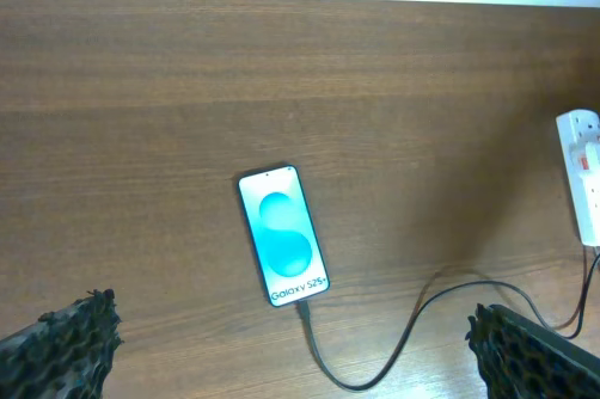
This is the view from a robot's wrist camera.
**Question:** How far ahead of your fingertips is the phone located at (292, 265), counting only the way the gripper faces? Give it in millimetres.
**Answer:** 301 millimetres

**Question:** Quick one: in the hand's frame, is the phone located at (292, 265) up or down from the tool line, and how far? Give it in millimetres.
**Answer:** 217 millimetres down

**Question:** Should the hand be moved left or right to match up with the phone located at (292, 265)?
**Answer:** left

